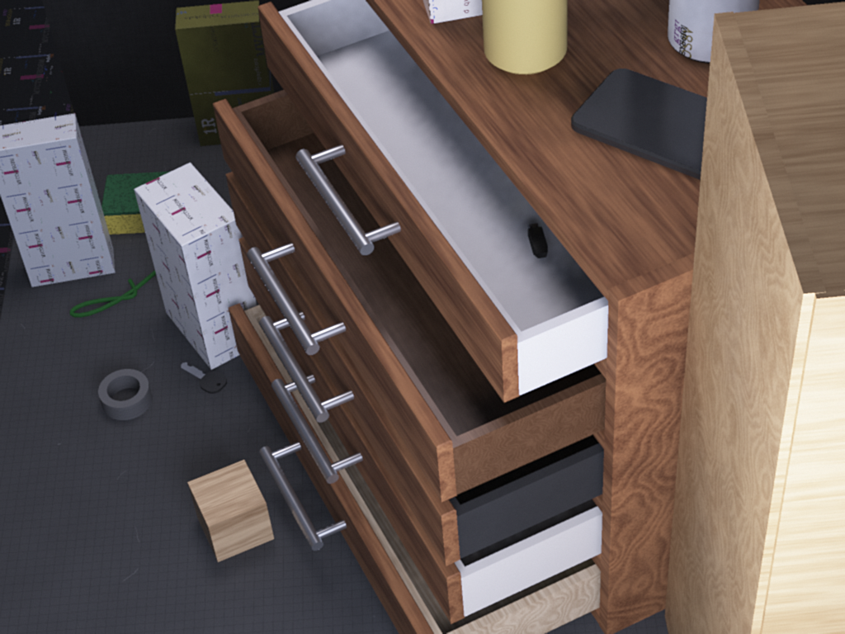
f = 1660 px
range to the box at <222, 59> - 1.76 meters.
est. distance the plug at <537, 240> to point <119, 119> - 1.10 meters.
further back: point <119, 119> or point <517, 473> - Point <119, 119>.
